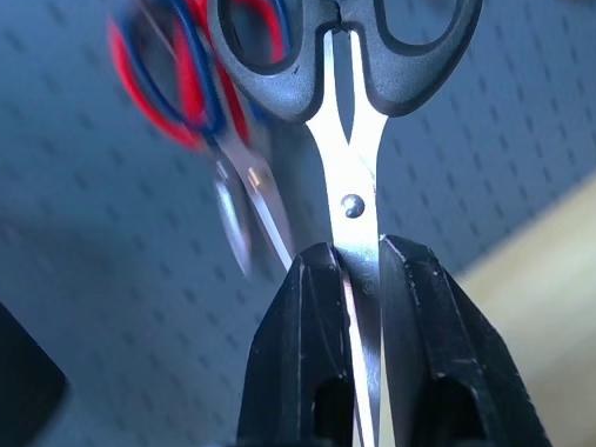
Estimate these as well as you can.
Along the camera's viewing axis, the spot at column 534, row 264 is 333mm out.
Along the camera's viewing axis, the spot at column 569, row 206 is 354mm out.
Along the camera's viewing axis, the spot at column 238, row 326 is 326mm out.
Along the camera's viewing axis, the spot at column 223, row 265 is 302mm out.
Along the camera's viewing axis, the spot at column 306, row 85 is 102mm out.
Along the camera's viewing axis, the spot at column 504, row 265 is 347mm out.
